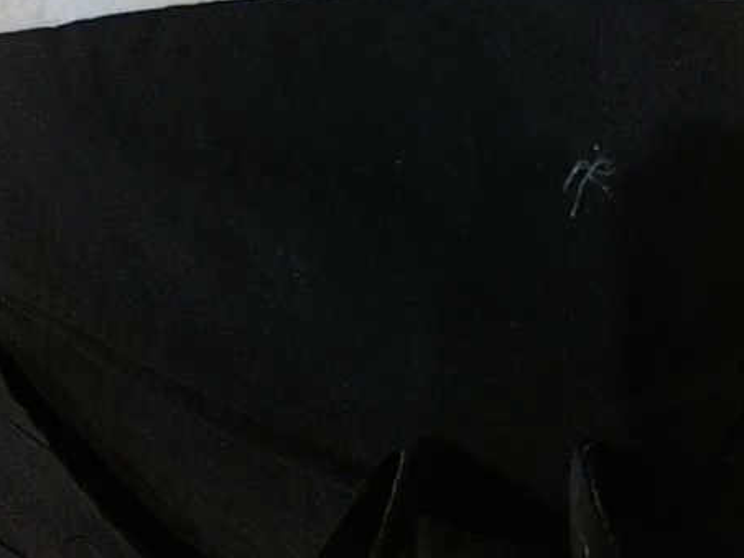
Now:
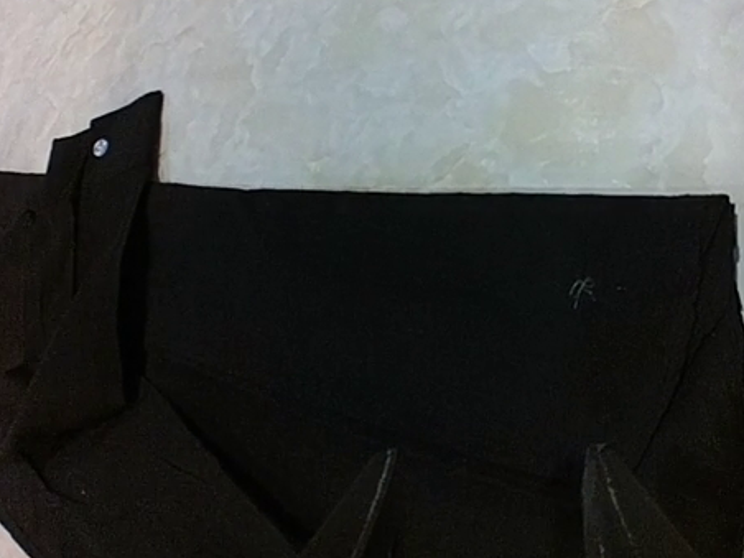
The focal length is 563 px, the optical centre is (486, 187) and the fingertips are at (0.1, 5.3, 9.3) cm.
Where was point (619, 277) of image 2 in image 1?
[665, 159]
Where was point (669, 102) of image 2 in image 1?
out of view
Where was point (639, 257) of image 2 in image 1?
[708, 117]
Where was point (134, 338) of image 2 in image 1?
out of view
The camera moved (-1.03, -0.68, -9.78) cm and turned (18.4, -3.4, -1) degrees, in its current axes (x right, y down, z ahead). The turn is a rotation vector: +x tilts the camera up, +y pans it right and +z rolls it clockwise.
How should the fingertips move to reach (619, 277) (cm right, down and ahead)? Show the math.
Same point in image 1: (665, 159)
Lens distortion: small
Corrected for the turn = (665, 159) rotated by (-18.4, 3.4, 1) degrees = (709, 349)
Disparity in x = 709 − 619 = 90 px
Pixels from centre = 709 − 486 = 223 px
Depth = (focal length × move right − pixels from centre × move ahead) ÷ disparity = (563 × (-1.03) − 223 × (-9.78)) ÷ 90 = (-579.89 − (-2180.94)) ÷ 90 = 1601.05 ÷ 90 = 17.8 cm
Right of the camera = (x − centre x) × depth ÷ focal length = (619 − 486) × 17.8 ÷ 563 = 4.2 cm
Down from the camera = (y − centre y) × depth ÷ focal length = (277 − 187) × 17.8 ÷ 563 = 2.8 cm
Offset = (right, down, depth) − fingertips = (4.2, 2.8, 17.8) − (0.1, 5.3, 9.3) = (4.1, -2.5, 8.5) cm
Would the fingertips close on that exact spot? no
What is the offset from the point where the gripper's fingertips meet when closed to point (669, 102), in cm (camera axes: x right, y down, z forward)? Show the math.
Same point in image 1: out of view, so can't triangulate
Estimated depth ≈ 20.0 cm
Right of the camera ≈ 6.8 cm
Down from the camera ≈ -3.1 cm
Offset = (right, down, depth) − fingertips = (6.8, -3.1, 20.0) − (0.1, 5.3, 9.3) = (6.7, -8.4, 10.7) cm
Would the fingertips close on that exact spot? no
